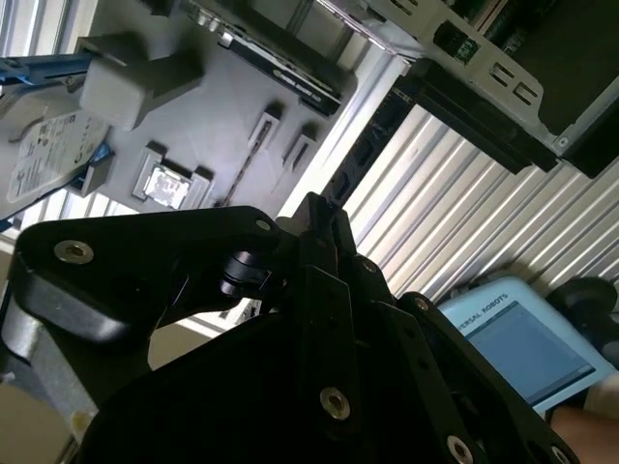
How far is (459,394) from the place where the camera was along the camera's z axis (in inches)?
3.69

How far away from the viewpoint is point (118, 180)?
1.189 feet

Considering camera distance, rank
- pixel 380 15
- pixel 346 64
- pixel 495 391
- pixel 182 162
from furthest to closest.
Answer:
1. pixel 182 162
2. pixel 346 64
3. pixel 380 15
4. pixel 495 391

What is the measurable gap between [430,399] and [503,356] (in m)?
0.437

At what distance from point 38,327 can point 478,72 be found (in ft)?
0.584

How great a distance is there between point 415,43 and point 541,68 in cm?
15.6

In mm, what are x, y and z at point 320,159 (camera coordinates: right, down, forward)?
(11, -68, 360)

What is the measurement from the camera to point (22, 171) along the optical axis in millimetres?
242

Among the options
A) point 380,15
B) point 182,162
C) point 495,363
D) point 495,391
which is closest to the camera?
point 495,391

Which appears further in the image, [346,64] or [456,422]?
[346,64]

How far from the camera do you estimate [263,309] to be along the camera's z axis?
10.9 cm

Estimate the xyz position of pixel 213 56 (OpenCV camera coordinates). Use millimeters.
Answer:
(-78, -143, 311)

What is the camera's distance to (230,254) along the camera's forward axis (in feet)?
0.327

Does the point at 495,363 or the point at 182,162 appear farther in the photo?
the point at 495,363

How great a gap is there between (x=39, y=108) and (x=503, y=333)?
0.465 metres

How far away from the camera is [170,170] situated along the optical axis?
1.148ft

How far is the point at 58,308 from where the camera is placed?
0.215 ft

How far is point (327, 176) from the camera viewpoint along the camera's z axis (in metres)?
0.368

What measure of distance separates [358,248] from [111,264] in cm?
34.6

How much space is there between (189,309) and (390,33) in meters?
0.174

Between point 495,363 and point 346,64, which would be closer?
point 346,64

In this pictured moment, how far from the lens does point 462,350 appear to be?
0.328 ft

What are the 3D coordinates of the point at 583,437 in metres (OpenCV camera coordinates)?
(0.461, 0.346, 0.636)
